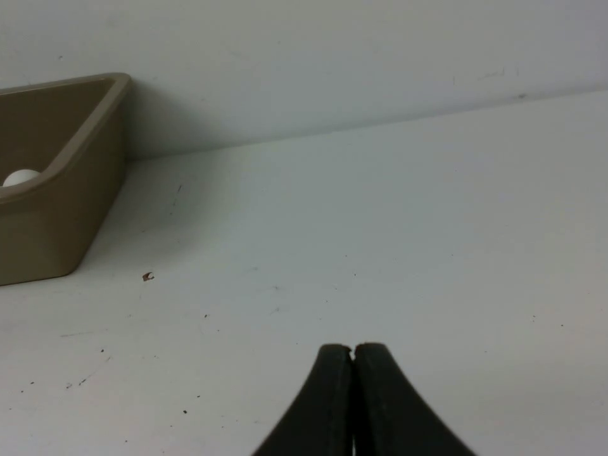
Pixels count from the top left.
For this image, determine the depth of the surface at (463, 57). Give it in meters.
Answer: 0.552 m
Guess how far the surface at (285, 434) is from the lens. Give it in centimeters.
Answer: 8.1 cm
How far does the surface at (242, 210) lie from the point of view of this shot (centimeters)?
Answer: 48.8 cm
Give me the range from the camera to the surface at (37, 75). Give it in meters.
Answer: 0.564 m
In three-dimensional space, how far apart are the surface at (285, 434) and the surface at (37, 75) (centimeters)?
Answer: 57.0 cm
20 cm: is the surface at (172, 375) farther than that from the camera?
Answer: Yes
